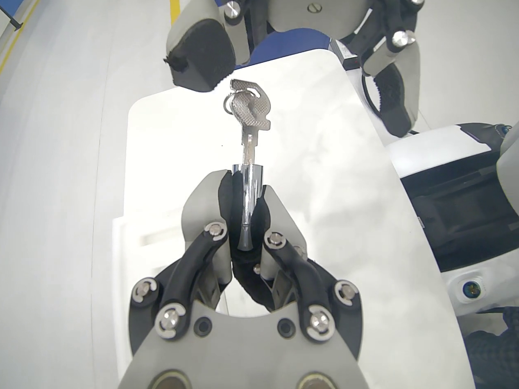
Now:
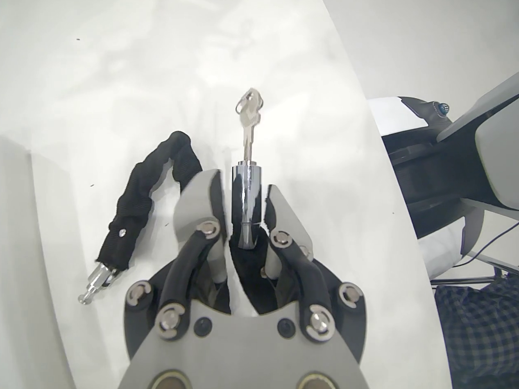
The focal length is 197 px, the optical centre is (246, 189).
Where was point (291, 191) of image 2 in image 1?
[334, 218]
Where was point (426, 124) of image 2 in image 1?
[488, 149]
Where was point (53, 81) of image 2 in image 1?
[213, 167]
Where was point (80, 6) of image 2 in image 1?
[219, 126]
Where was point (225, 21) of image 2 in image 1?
[293, 122]
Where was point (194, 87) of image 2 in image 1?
[278, 164]
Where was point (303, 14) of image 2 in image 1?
[341, 106]
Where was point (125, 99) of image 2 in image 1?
hidden
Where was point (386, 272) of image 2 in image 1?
[402, 270]
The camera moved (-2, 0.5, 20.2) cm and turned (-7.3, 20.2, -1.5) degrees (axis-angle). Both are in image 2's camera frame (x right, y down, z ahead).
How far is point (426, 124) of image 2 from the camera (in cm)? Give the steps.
In image 1: (488, 149)
Lens distortion: too large to triangulate
Depth: about 61.3 cm
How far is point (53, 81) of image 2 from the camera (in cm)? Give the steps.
In image 1: (213, 167)
Lens distortion: too large to triangulate
Depth: about 19.0 cm
